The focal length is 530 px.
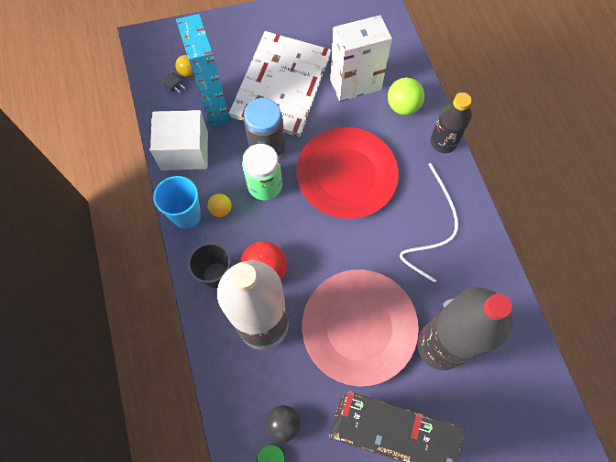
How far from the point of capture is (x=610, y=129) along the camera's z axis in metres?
1.948

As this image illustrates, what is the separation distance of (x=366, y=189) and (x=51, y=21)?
1.689m

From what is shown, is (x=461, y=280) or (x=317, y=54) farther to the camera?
(x=317, y=54)

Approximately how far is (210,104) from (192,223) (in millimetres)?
229

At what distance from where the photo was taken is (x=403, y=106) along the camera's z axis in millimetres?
1057

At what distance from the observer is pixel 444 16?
2136 mm

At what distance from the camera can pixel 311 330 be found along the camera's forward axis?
93.1 cm

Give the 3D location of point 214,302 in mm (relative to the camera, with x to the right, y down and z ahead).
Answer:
(-167, 127, 965)

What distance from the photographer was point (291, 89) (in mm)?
1112

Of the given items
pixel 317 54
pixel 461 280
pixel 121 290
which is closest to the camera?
pixel 461 280

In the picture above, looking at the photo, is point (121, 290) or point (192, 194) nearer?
point (192, 194)

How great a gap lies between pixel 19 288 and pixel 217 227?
1.567ft

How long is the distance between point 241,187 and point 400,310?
1.260 ft

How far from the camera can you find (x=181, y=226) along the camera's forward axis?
1.004 m

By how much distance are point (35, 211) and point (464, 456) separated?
1.137 meters

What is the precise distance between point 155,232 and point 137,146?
337 mm

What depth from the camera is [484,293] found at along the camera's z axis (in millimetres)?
696

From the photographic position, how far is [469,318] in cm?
68.5

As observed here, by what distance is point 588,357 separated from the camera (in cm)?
164.7

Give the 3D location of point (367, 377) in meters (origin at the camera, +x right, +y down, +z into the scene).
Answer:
(0.101, 0.249, 0.902)

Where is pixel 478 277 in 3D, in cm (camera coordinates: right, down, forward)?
(31.9, 8.7, 97.9)

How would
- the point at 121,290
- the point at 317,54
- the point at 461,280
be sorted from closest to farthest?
1. the point at 461,280
2. the point at 317,54
3. the point at 121,290
